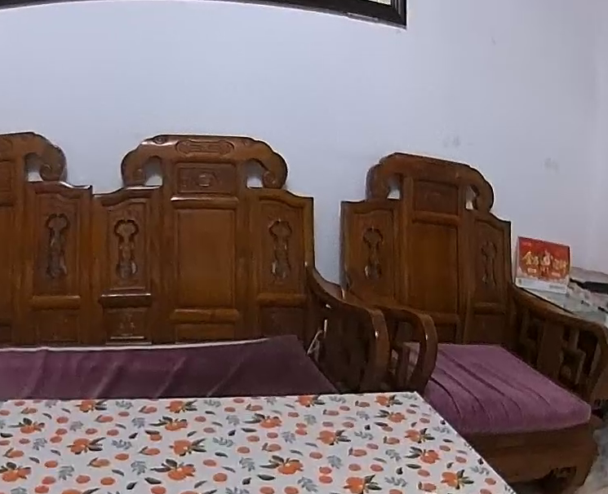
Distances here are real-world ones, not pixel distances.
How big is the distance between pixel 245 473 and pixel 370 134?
1.315 metres

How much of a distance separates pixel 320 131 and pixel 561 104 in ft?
3.706

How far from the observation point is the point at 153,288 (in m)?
1.487

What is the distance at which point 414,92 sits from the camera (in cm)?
175.0

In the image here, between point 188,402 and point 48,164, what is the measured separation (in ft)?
3.213

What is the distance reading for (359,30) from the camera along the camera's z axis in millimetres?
1673

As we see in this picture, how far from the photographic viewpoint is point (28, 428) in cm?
70.5

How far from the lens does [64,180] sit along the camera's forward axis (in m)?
1.459

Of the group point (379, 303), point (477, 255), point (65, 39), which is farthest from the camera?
point (477, 255)

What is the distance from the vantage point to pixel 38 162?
1.419 m

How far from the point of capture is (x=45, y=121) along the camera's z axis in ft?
4.706

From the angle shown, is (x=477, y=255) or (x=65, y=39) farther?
(x=477, y=255)

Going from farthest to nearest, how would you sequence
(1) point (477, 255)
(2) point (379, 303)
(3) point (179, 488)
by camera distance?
(1) point (477, 255) > (2) point (379, 303) > (3) point (179, 488)

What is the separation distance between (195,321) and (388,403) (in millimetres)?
748

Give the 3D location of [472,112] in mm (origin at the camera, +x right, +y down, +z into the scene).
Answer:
(651, -533, 1815)

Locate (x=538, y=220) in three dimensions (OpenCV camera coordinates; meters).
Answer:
(0.965, -0.153, 1.918)

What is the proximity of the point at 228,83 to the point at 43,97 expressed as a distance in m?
0.595

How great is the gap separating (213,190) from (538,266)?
4.197ft

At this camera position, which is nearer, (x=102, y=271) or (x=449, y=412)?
(x=449, y=412)

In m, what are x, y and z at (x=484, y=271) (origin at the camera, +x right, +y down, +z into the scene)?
(0.680, 0.065, 1.809)

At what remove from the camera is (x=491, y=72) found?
1825 mm

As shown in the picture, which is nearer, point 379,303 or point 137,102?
point 379,303

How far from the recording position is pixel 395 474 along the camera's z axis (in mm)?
714
